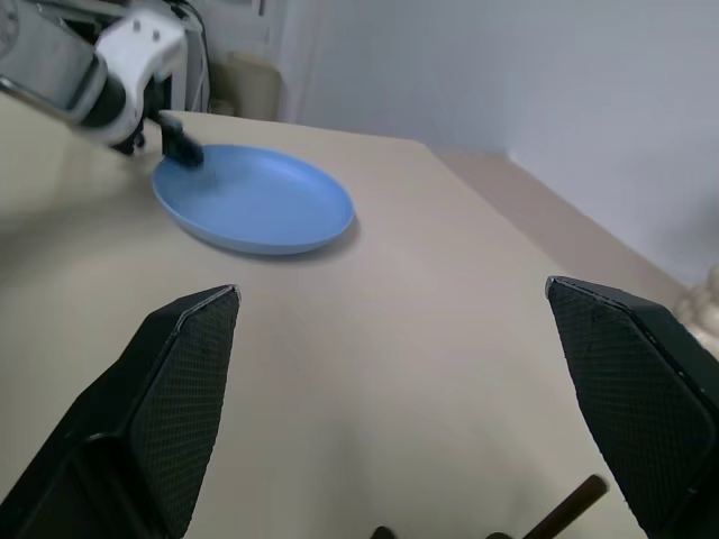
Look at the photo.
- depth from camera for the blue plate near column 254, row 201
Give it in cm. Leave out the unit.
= 43.9
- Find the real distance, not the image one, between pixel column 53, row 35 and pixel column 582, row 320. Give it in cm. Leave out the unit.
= 33.9
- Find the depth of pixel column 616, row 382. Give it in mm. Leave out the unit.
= 75
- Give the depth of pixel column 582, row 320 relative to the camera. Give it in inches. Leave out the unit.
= 3.4
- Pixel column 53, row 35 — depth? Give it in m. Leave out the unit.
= 0.276
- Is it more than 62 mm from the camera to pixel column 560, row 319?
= Yes
